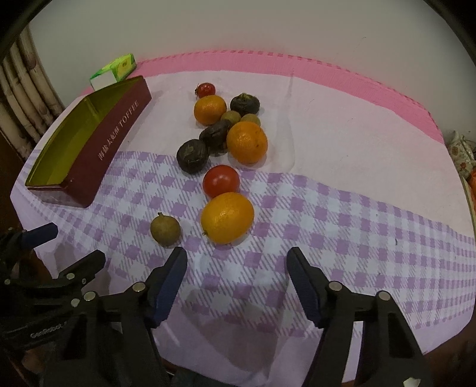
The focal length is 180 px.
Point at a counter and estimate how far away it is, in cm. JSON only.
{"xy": [371, 148], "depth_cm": 19.3}
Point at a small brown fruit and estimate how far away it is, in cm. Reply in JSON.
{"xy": [165, 229], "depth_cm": 13.3}
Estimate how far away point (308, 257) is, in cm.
13.7
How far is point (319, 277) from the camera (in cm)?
8.2
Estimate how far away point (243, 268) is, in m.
0.137
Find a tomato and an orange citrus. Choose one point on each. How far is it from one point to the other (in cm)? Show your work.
Tomato: at (221, 181), depth: about 14.7 cm
Orange citrus: at (227, 217), depth: about 12.9 cm
Gap across the image: about 2.8 cm
Depth gap = 14.7 - 12.9 = 1.8 cm
Total distance = sqrt(gap across the image^2 + depth gap^2) = sqrt(2.8^2 + 1.8^2) = 3.3 cm
